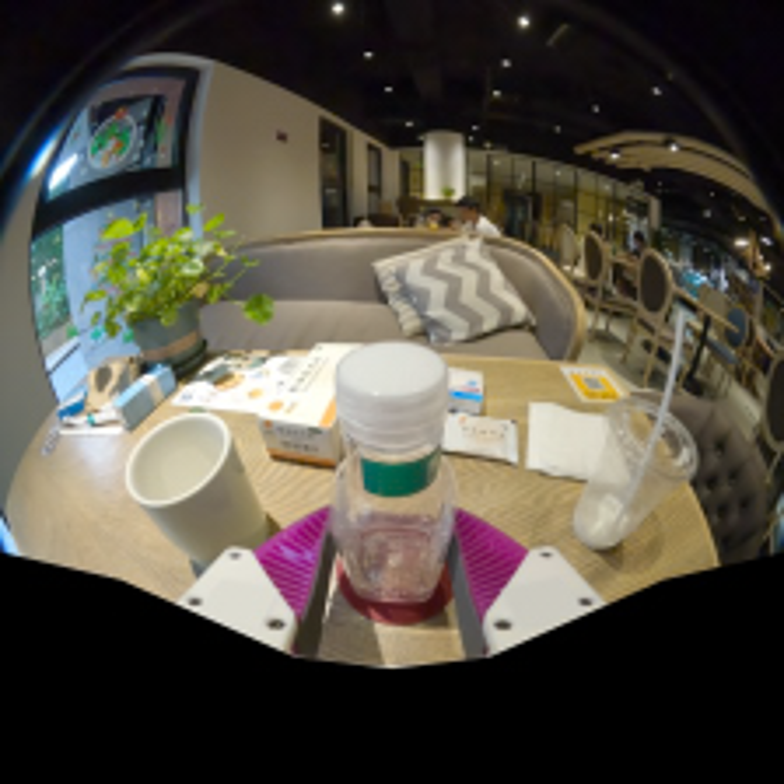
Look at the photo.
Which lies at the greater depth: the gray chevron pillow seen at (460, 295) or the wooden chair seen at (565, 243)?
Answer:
The wooden chair, by depth.
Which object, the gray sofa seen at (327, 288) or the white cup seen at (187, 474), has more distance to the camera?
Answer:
Probably the gray sofa.
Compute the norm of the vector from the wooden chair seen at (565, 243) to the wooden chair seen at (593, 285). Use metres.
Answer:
The distance is about 1.108 m.
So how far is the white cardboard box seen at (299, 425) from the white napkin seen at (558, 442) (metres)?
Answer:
Roughly 0.267 m in a straight line.
